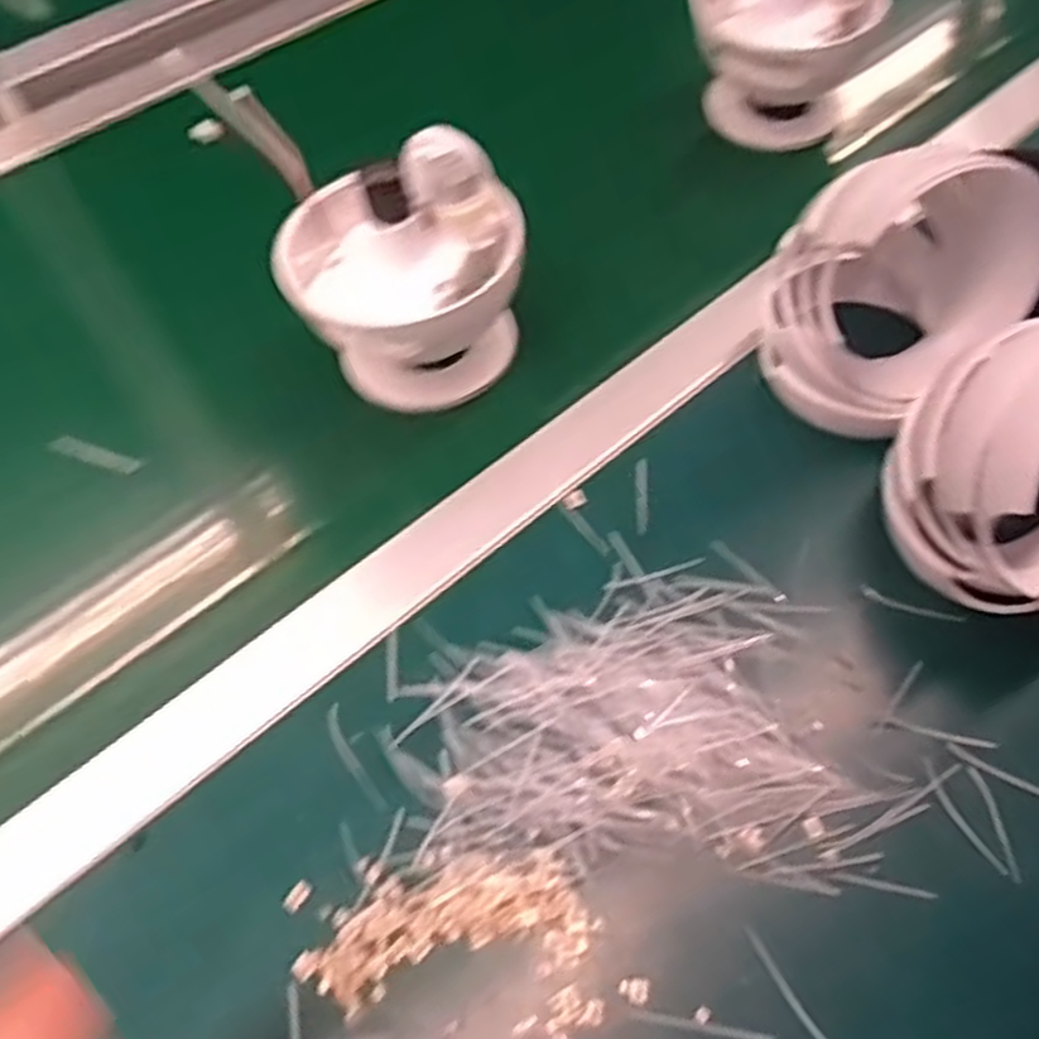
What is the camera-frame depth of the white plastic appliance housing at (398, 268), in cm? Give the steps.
Opposite edges: (344, 175), (490, 387)
Actual span across the view: about 13.4 cm
Span in the image = sqrt((490 - 344)^2 + (387 - 175)^2) = 257 px
Focal length: about 920 px
Depth = focal length * actual span / span in the image = 920 * 13.4 / 257 = 48.0 cm
